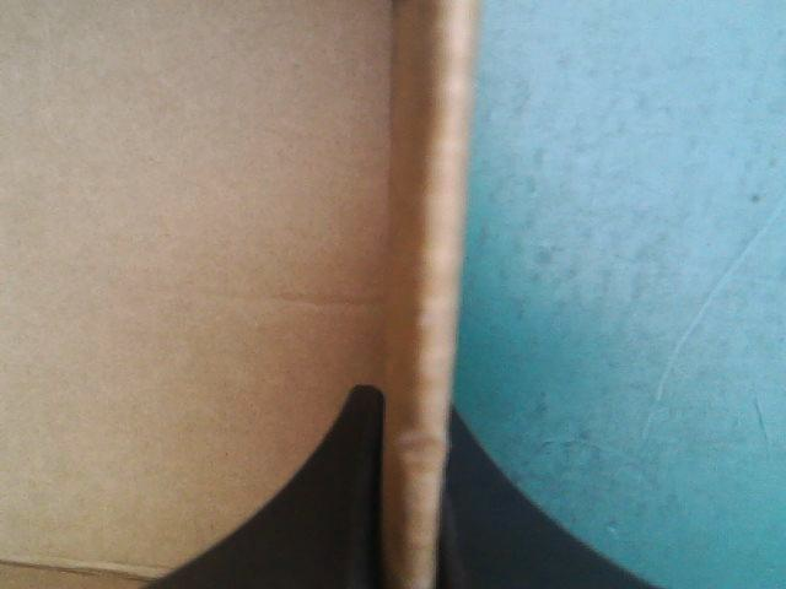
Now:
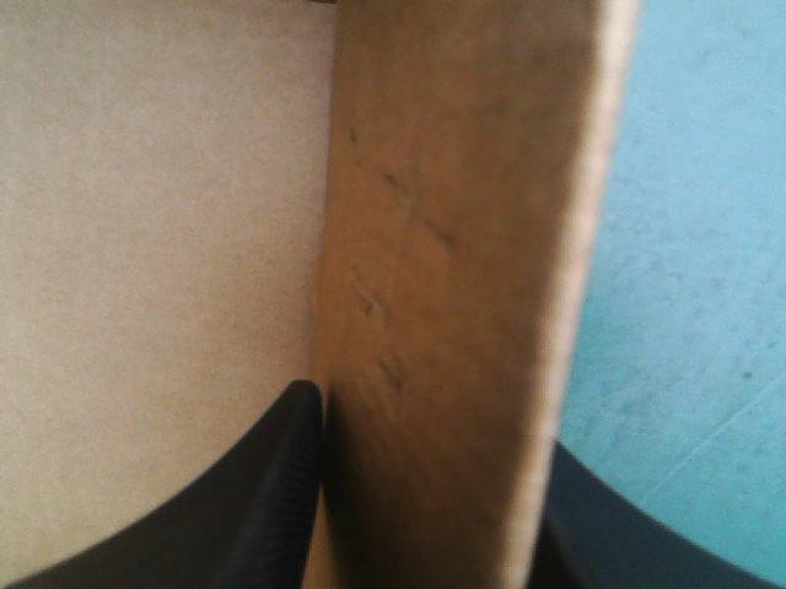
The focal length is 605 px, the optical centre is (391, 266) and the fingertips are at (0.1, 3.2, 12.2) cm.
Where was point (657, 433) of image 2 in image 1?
[676, 275]
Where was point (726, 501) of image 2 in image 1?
[762, 335]
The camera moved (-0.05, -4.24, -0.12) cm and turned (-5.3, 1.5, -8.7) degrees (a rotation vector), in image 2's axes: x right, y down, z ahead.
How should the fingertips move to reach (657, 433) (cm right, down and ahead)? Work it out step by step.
Match in image 1: (676, 275)
Lens distortion: small
Without the rotation = (676, 275) rotated by (5.3, -1.5, 8.7) degrees = (656, 261)
Parallax in y = 261 - 433 = -172 px
Pixels from centre = 261 - 266 = -5 px
Depth = (focal length · move down - pixels from centre · move ahead) / parallax = (605 · (-4.24) - (-5) · (-0.12)) / (-172) = (-2565.2 - 0.6) / (-172) = -2565.8 / (-172) = 14.9 cm
Right of the camera = (x - centre x) · depth / focal length = (657 - 391) · 14.9 / 605 = 6.6 cm
Down from the camera = (y - centre y) · depth / focal length = (433 - 266) · 14.9 / 605 = 4.1 cm
Offset = (right, down, depth) - fingertips = (6.6, 4.1, 14.9) - (0.1, 3.2, 12.2) = (6.5, 0.9, 2.7) cm
Between the fingers? no
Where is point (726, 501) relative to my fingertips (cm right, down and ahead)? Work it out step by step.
Match in image 1: (762, 335)
Lens distortion: small
Without the rotation = (762, 335) rotated by (5.3, -1.5, 8.7) degrees = (727, 331)
Parallax in y = 331 - 501 = -170 px
Pixels from centre = 331 - 266 = 65 px
Depth = (focal length · move down - pixels from centre · move ahead) / parallax = (605 · (-4.24) - 65 · (-0.12)) / (-170) = (-2565.2 - (-7.8)) / (-170) = -2557.4 / (-170) = 15.0 cm
Right of the camera = (x - centre x) · depth / focal length = (726 - 391) · 15.0 / 605 = 8.3 cm
Down from the camera = (y - centre y) · depth / focal length = (501 - 266) · 15.0 / 605 = 5.8 cm
Offset = (right, down, depth) - fingertips = (8.3, 5.8, 15.0) - (0.1, 3.2, 12.2) = (8.2, 2.6, 2.8) cm
Between the fingers? no
